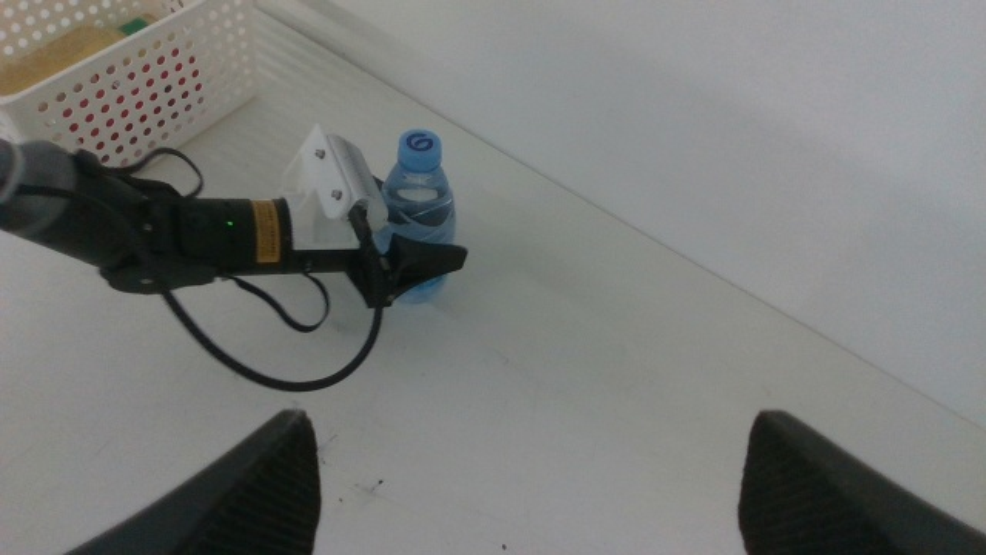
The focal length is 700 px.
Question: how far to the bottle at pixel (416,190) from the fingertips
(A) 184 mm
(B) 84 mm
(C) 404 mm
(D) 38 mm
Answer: (C)

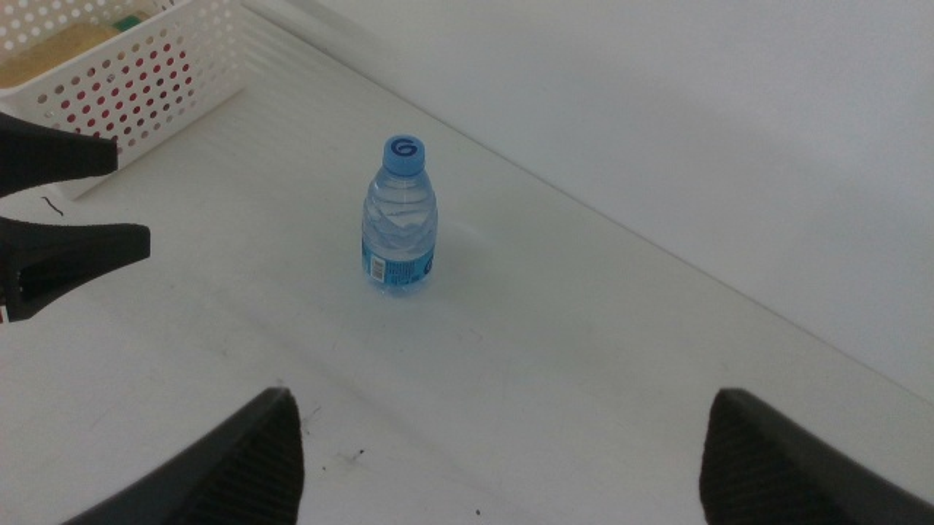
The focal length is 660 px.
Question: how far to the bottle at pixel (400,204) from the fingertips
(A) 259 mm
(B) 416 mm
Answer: (B)

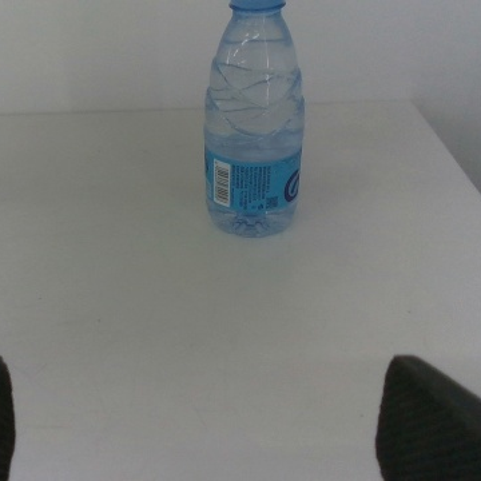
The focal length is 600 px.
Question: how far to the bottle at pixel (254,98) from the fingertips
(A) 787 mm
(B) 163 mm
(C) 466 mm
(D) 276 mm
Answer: (D)

